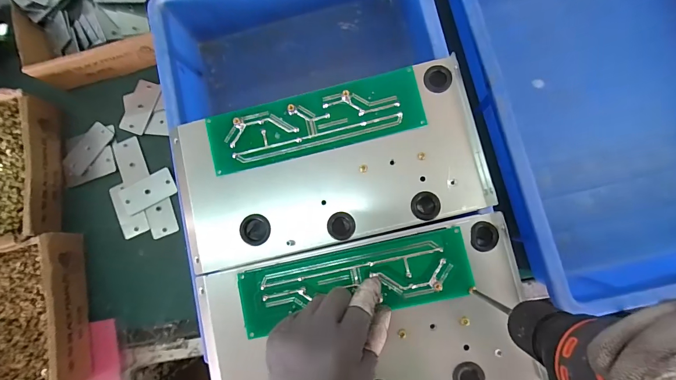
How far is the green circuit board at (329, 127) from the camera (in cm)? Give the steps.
Opposite edges: (210, 149), (420, 95)
Real span: about 20.7 cm
Span in the image = sqrt((420 - 210)^2 + (149 - 95)^2) = 217 px
Focal length: about 340 px
Depth = focal length * real span / span in the image = 340 * 20.7 / 217 = 32.4 cm
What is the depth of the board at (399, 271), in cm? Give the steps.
Opposite edges: (241, 305), (468, 259)
Real span: about 20.9 cm
Span in the image = sqrt((468 - 241)^2 + (305 - 259)^2) = 232 px
Depth = focal length * real span / span in the image = 340 * 20.9 / 232 = 30.6 cm
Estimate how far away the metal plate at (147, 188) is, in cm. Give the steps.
Opposite edges: (123, 204), (173, 179)
Real span: about 7.0 cm
Span in the image = sqrt((173 - 123)^2 + (204 - 179)^2) = 56 px
Depth = focal length * real span / span in the image = 340 * 7.0 / 56 = 42.5 cm
